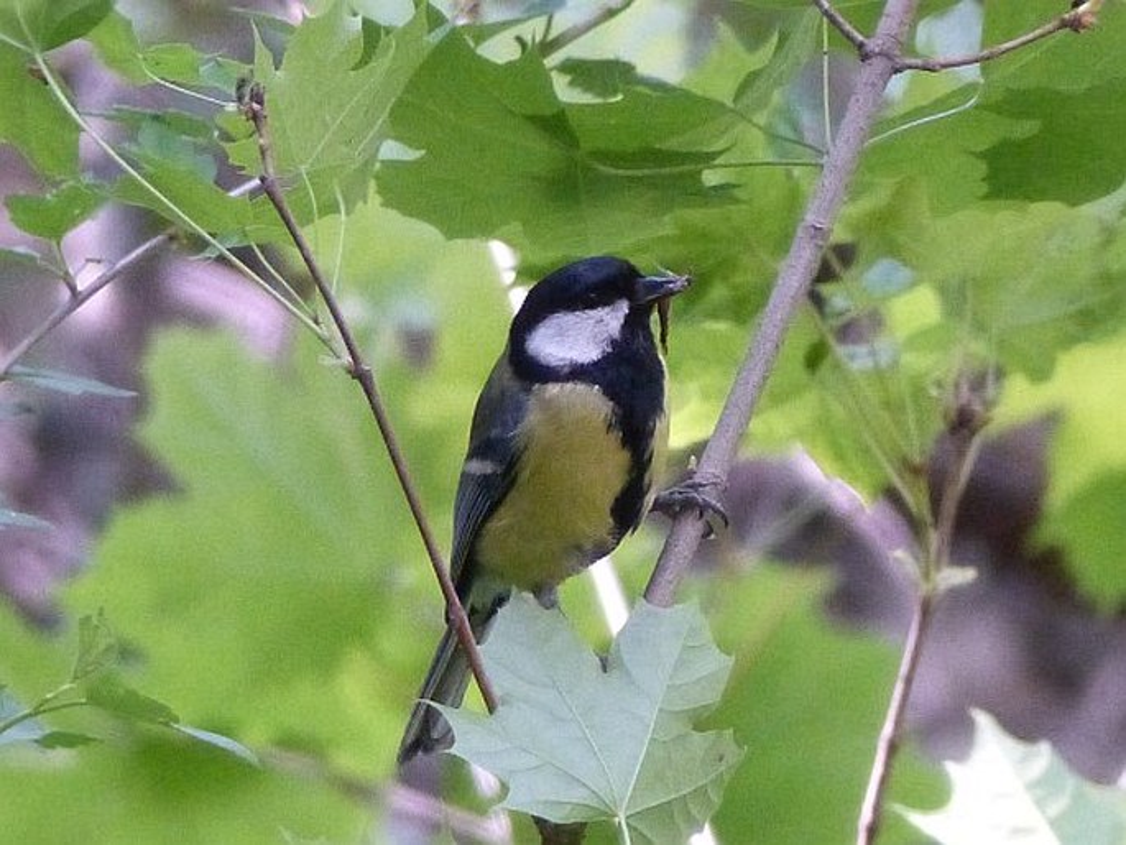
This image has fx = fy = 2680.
How far do you reckon the great tit @ column 551, row 454 is from the green leaf @ column 276, row 548?

2.9 inches

Tell me if the great tit @ column 551, row 454 would slide into a 3.1 inches opening without touching the sides. Return a boolean.

True

